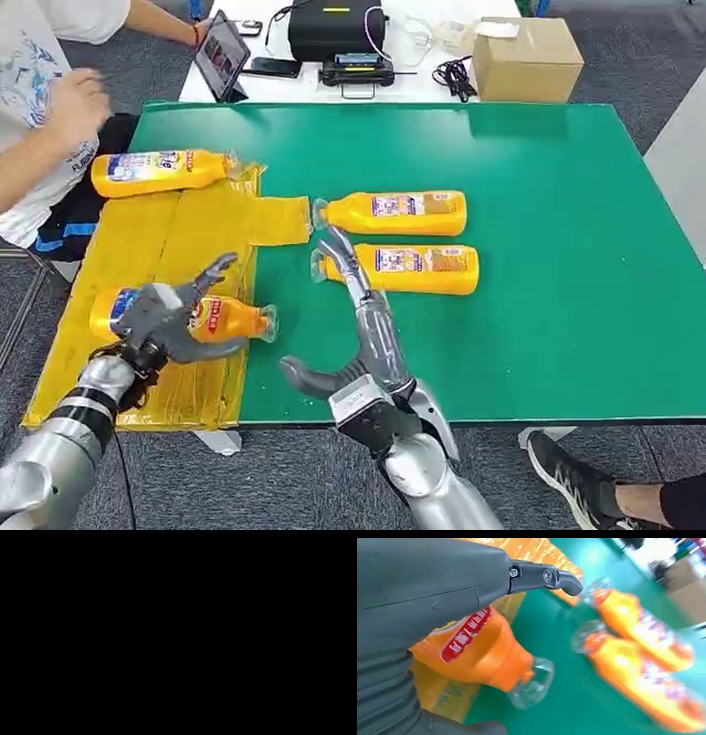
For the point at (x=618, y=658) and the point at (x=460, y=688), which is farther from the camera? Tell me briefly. Probably the point at (x=618, y=658).
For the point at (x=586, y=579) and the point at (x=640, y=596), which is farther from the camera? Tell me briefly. Probably the point at (x=640, y=596).
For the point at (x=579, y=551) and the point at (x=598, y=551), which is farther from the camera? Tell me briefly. Probably the point at (x=598, y=551).
